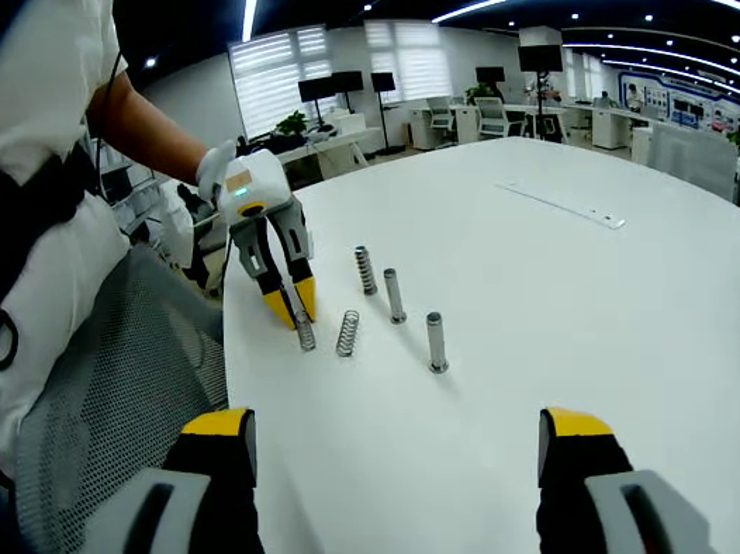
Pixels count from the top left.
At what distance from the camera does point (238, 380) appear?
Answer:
About 27.6 centimetres.
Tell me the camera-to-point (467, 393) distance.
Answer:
About 21.4 centimetres.
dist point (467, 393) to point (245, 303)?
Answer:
About 31.9 centimetres.
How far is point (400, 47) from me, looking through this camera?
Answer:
About 405.5 centimetres.
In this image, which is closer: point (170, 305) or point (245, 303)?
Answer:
Point (170, 305).
